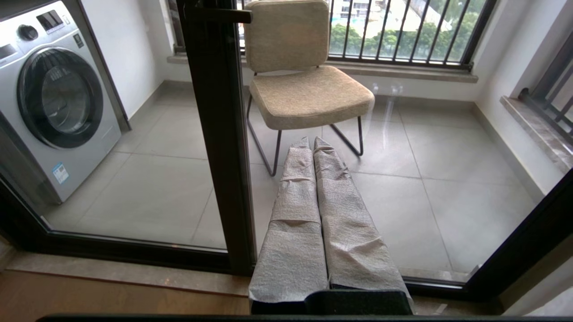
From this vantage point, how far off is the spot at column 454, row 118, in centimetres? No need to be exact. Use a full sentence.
In camera coordinates, the spot at column 454, row 118 has a depth of 211 centimetres.
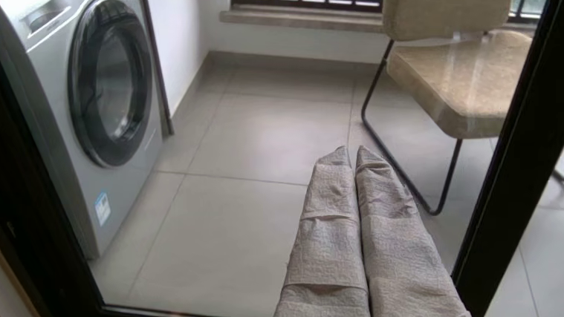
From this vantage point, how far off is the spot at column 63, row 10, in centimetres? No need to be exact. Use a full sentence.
In camera coordinates, the spot at column 63, row 10 has a depth of 123 centimetres.
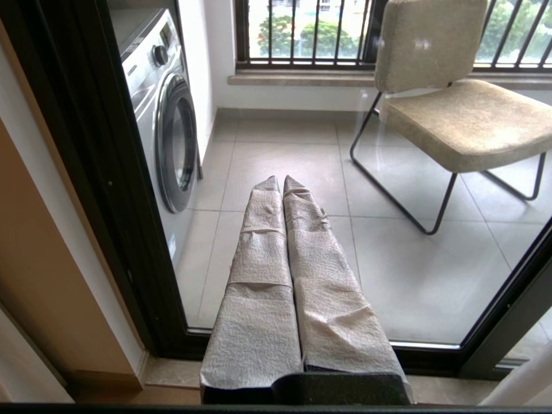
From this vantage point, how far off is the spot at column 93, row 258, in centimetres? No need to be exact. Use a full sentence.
In camera coordinates, the spot at column 93, row 258 has a depth of 82 centimetres.
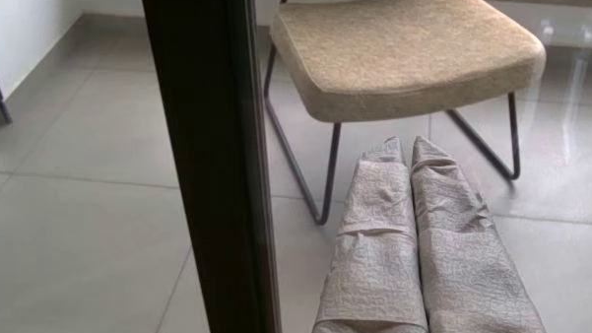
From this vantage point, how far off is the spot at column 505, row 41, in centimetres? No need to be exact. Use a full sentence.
In camera coordinates, the spot at column 505, row 41 has a depth of 161 centimetres.
